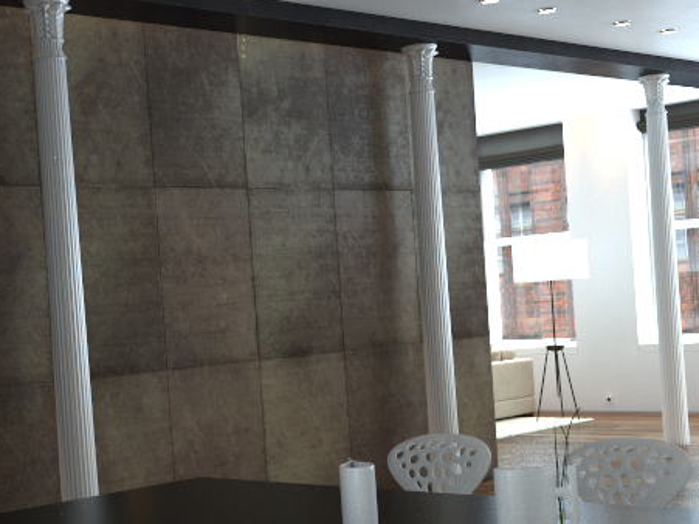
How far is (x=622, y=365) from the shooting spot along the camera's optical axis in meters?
14.1

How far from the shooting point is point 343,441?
27.9 feet

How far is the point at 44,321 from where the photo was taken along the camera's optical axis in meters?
6.86

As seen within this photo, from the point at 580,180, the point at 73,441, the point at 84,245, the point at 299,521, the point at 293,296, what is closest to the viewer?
the point at 299,521

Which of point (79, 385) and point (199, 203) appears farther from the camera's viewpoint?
point (199, 203)

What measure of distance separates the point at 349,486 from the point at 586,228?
11.1 metres

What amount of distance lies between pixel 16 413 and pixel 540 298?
915 centimetres

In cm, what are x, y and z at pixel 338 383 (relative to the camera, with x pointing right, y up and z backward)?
(-7, -75, -851)

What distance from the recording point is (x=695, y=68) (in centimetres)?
1128

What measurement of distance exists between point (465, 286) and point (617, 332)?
4.93 meters

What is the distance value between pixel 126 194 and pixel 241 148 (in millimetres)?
934

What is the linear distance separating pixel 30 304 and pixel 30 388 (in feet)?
1.39

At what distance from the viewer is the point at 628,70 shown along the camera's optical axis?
10.8 meters

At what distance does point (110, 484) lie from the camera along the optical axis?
711 centimetres

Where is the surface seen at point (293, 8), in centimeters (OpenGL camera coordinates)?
(-32, 142, -780)

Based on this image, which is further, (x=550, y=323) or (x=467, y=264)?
(x=550, y=323)

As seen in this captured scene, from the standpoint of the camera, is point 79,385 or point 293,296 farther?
point 293,296

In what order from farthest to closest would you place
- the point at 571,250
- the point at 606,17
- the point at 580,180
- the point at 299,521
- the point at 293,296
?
the point at 580,180
the point at 571,250
the point at 606,17
the point at 293,296
the point at 299,521

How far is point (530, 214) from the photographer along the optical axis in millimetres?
15159

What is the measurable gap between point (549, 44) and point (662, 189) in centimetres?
197

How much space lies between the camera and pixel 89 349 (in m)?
7.06

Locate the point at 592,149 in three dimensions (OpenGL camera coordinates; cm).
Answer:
(241, 112, -1423)

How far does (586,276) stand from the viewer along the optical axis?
13.4 meters
